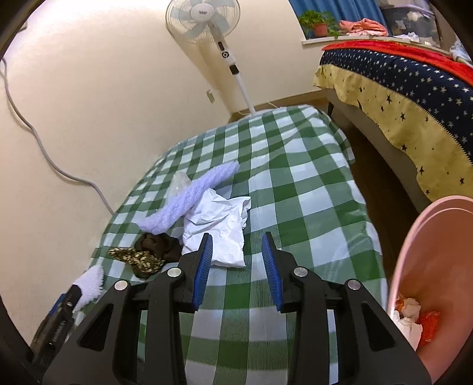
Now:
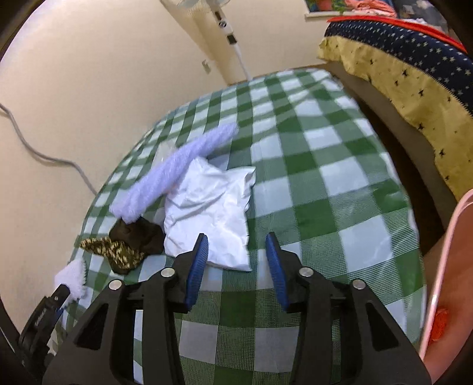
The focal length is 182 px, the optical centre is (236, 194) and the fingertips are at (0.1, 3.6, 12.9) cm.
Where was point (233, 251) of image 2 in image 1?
[233, 253]
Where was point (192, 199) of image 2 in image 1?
[205, 219]
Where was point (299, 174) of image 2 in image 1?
[284, 200]
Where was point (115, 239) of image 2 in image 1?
[140, 249]
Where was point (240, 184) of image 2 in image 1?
[239, 207]
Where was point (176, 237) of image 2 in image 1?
[191, 246]
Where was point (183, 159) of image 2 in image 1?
[199, 190]
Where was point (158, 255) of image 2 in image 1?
[175, 262]
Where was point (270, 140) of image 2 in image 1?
[263, 174]
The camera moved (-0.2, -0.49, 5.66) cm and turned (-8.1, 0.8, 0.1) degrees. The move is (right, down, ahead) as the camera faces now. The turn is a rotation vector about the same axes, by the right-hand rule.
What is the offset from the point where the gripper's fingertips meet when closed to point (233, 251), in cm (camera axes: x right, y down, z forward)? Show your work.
Same point in image 1: (233, 253)
Lens distortion: small
Without the rotation = (233, 253) rotated by (8.1, -0.8, -0.1) degrees = (231, 226)
Shift in y = 226 − 251 = -25 px
Pixels from centre = 226 − 194 = 32 px
Depth = (focal length × move down − pixels from centre × move ahead) ÷ shift = (182 × (-0.49) − 32 × 5.66) ÷ (-25) = (-89.18 − 181.12) ÷ (-25) = -270.3 ÷ (-25) = 10.8 cm
Right of the camera = (x − centre x) × depth ÷ focal length = (233 − 236) × 10.8 ÷ 182 = -0.2 cm
Down from the camera = (y − centre y) × depth ÷ focal length = (251 − 194) × 10.8 ÷ 182 = 3.4 cm
From the fingertips = (right, down, depth) − fingertips = (-0.2, 3.4, 10.8) − (0.1, 3.6, 12.9) = (-0.3, -0.2, -2.1) cm
Between the fingers? yes
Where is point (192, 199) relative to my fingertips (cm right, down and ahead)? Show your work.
Same point in image 1: (205, 219)
Lens distortion: small
Without the rotation = (205, 219) rotated by (8.1, -0.8, -0.1) degrees = (203, 193)
Shift in x = 203 − 192 = 11 px
Pixels from centre = 203 − 236 = -33 px
Depth = (focal length × move right − pixels from centre × move ahead) ÷ shift = (182 × (-0.2) − (-33) × 5.66) ÷ 11 = (-36.4 − (-186.78)) ÷ 11 = 150.38 ÷ 11 = 13.7 cm
Right of the camera = (x − centre x) × depth ÷ focal length = (192 − 236) × 13.7 ÷ 182 = -3.3 cm
Down from the camera = (y − centre y) × depth ÷ focal length = (199 − 194) × 13.7 ÷ 182 = 0.4 cm
From the fingertips = (right, down, depth) − fingertips = (-3.3, 0.4, 13.7) − (0.1, 3.6, 12.9) = (-3.4, -3.2, 0.8) cm
Between the fingers? no
